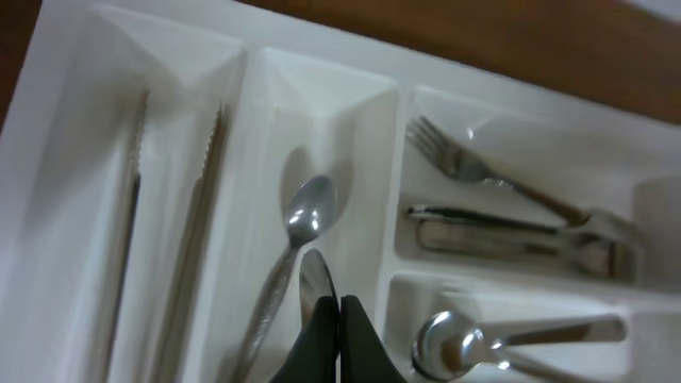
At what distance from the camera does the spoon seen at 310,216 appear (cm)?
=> ~21.1 cm
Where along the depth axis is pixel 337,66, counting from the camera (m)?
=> ~0.185 m
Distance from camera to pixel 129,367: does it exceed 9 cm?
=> yep
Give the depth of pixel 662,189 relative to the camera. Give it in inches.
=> ~10.4 in
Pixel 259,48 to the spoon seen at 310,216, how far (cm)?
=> ~9.8 cm
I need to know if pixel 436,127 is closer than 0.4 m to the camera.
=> yep
